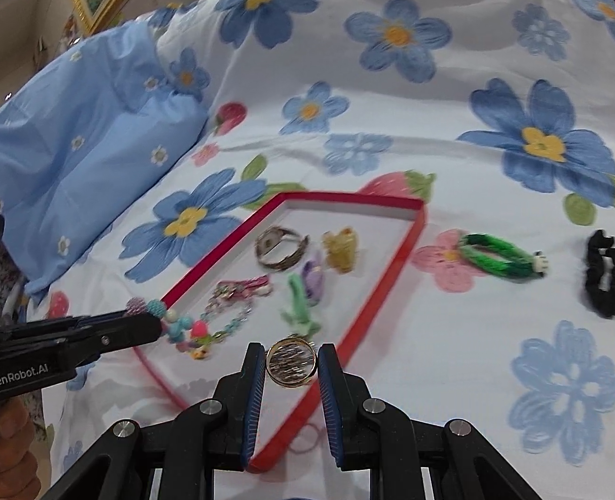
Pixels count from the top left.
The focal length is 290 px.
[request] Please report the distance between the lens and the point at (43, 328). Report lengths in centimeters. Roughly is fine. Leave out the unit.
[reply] 13
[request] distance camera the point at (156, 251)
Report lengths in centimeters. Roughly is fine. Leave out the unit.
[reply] 42
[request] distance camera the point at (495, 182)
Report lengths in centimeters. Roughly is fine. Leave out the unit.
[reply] 30
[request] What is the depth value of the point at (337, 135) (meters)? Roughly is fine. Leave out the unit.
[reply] 0.46
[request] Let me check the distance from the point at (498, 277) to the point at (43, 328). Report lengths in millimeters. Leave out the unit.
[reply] 353
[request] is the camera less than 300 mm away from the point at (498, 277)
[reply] yep
